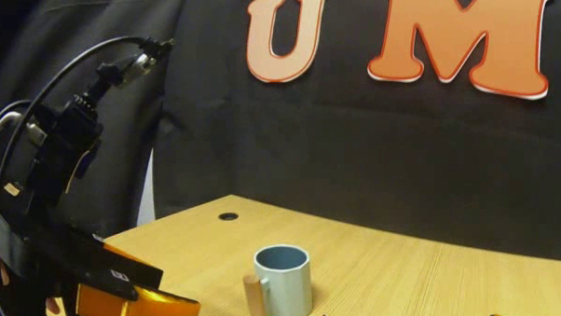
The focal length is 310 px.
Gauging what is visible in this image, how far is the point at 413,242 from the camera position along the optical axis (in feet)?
1.900

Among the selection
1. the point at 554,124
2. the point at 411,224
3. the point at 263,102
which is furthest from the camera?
the point at 263,102

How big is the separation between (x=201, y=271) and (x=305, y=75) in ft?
1.712

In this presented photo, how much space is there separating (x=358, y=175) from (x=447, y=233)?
247 millimetres

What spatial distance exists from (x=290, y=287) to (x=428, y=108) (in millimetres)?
432

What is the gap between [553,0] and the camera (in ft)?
0.970

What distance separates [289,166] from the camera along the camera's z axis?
769 millimetres

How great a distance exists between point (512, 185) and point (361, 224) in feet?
1.198

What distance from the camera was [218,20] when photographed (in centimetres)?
82.8

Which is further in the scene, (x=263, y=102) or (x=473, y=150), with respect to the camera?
(x=263, y=102)

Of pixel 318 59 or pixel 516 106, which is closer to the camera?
pixel 516 106

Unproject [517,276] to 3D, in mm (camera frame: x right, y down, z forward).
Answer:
(423, 252, 377)

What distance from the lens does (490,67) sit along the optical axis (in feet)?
1.339

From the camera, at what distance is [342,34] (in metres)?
0.595

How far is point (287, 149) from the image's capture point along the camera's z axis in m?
0.760

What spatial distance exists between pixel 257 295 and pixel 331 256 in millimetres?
259

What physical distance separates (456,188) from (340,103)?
0.322 metres

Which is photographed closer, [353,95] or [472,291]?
[472,291]

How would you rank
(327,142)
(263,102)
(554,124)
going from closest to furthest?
(554,124), (327,142), (263,102)

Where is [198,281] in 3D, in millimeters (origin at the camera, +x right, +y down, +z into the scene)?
(-173, 241, 501)

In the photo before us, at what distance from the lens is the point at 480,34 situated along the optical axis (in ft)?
1.332

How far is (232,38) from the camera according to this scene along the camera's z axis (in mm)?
825

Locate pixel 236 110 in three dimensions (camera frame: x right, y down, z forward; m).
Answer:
(-0.137, -0.154, 0.858)
